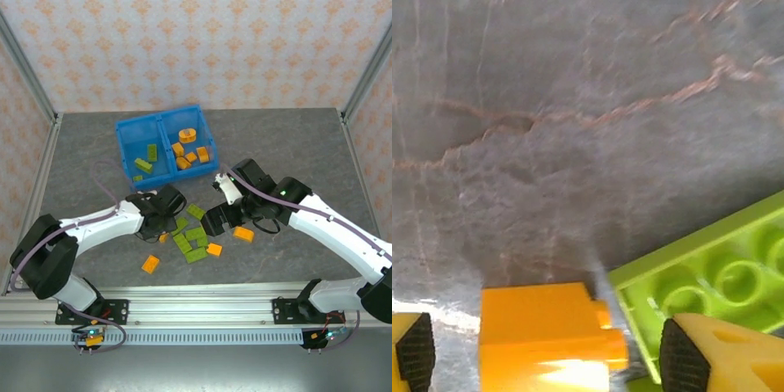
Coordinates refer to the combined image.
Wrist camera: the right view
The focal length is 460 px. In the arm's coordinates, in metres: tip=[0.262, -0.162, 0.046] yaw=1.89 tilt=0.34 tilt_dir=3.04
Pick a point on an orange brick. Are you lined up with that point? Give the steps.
Orange brick: at (536, 321)
Going straight down, the gripper lands at: (539, 305)
Offset right in the image ≈ 0.000 m
Offset up in the image ≈ -0.003 m
Image right, in the arm's axes = (cos(yaw), sin(yaw)) = (cos(1.89), sin(1.89)) = (-0.314, 0.949)
Image up, in the arm's axes = (-sin(yaw), cos(yaw)) = (-0.949, -0.314)
Move = offset right * image right + offset up * image up = 0.000 * (-0.314, 0.949) + (-0.003) * (-0.949, -0.314) = (0.003, 0.001) m
Target = tip + move = (0.262, -0.162) + (0.003, 0.001) = (0.265, -0.161) m
Distance to move = sqrt(0.003^2 + 0.001^2) = 0.003 m
Lined up (within 0.02 m)? 0.003 < 0.02, so yes
